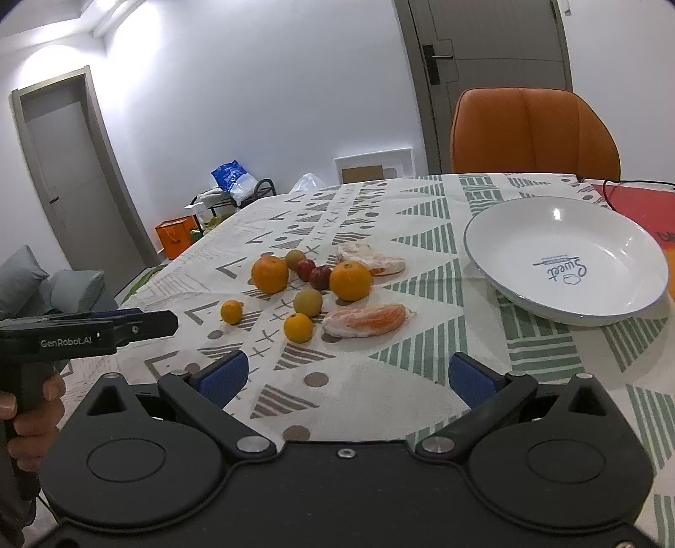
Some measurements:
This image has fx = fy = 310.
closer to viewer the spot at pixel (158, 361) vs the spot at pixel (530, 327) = the spot at pixel (530, 327)
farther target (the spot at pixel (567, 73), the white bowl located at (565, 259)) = the spot at pixel (567, 73)
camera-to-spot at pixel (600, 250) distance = 244 mm
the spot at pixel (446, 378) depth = 195 mm
